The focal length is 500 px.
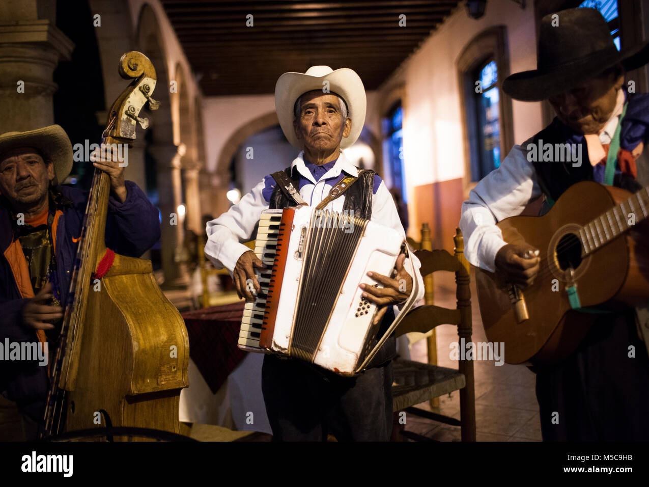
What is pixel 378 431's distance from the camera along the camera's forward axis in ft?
5.51

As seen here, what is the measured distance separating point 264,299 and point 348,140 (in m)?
0.77

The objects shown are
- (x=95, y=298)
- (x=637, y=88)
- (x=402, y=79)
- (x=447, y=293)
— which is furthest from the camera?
(x=402, y=79)

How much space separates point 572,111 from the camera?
1363 millimetres

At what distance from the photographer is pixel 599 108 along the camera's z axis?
52.4 inches

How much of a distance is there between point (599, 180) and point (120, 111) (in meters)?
1.52

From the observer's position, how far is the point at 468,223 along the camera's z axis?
164cm

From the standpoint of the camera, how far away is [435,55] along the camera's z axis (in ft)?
32.1

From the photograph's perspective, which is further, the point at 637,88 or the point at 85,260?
the point at 637,88

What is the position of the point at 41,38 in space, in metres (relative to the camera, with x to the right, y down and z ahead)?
(-1.85, -1.34, 3.26)

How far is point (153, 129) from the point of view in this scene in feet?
30.3

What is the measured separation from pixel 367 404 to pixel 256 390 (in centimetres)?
107

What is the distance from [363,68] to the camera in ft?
40.3

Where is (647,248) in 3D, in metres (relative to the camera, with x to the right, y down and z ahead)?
(0.80, 0.01, 1.22)

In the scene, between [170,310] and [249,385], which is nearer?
[170,310]

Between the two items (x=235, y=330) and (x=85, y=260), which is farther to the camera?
(x=235, y=330)

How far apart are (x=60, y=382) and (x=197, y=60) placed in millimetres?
10637

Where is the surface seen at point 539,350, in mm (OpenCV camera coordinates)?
(620, 310, 1436)

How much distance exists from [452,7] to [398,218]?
26.7ft

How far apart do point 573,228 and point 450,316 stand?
1299mm

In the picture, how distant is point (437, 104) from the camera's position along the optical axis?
9.83 m

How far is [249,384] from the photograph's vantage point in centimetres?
261

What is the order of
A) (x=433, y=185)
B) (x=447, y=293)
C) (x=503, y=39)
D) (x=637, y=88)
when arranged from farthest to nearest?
(x=433, y=185)
(x=447, y=293)
(x=503, y=39)
(x=637, y=88)
